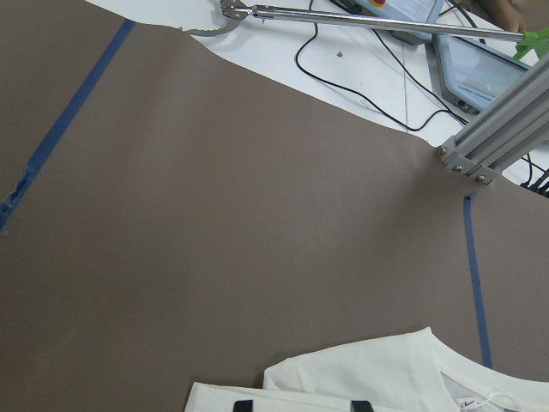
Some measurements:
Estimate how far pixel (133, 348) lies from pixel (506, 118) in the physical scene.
39.0 cm

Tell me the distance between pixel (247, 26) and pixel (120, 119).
40.1 cm

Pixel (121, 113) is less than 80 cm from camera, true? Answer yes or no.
yes

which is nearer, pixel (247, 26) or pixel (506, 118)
pixel (506, 118)

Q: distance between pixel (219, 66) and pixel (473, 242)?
32.4 cm

